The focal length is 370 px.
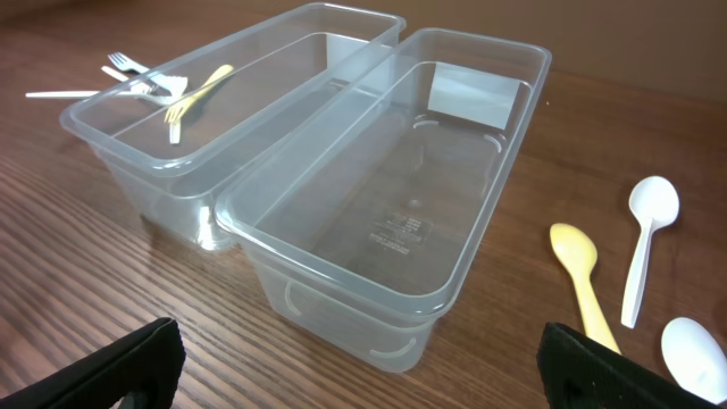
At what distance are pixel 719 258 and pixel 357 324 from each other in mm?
298

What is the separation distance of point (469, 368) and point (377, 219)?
0.448 ft

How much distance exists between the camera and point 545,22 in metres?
0.506

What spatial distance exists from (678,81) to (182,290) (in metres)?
0.624

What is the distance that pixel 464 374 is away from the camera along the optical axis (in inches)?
8.79

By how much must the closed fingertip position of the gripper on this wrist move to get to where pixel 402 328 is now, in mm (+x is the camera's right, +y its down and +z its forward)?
(19, 20, 66)

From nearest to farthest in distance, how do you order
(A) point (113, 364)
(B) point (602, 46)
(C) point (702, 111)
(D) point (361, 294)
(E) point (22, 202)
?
1. (A) point (113, 364)
2. (D) point (361, 294)
3. (E) point (22, 202)
4. (C) point (702, 111)
5. (B) point (602, 46)

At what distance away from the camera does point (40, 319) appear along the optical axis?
9.85 inches

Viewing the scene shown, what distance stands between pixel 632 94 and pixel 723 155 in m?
0.136

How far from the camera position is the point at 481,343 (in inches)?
9.35

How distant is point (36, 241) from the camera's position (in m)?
0.301

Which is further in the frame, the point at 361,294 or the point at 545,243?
the point at 545,243

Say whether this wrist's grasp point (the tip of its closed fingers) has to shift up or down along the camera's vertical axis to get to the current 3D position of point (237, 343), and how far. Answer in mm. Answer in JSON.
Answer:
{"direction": "down", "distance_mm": 56}

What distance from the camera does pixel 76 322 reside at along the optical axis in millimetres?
249

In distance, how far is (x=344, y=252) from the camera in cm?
29.1

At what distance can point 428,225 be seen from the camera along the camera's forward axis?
0.312 metres

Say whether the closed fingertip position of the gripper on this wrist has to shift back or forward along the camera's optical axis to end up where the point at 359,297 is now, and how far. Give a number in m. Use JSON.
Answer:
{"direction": "forward", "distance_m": 0.054}

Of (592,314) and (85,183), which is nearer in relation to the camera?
(592,314)

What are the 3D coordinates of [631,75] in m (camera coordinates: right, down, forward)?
(0.368, -0.174, 0.496)

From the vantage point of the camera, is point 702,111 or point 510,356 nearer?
point 510,356

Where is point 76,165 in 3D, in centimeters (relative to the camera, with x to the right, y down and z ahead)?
(-29.1, -3.9, 37.5)

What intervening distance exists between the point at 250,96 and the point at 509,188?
288 millimetres

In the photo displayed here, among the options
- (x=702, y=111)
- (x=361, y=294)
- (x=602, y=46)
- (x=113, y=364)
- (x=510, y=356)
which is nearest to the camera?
(x=113, y=364)

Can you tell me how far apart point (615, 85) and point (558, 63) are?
0.265 ft

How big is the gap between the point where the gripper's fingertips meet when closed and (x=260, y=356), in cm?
16.3

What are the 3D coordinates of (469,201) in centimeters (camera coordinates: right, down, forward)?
(9.9, -0.2, 33.2)

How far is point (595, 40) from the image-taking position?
492 mm
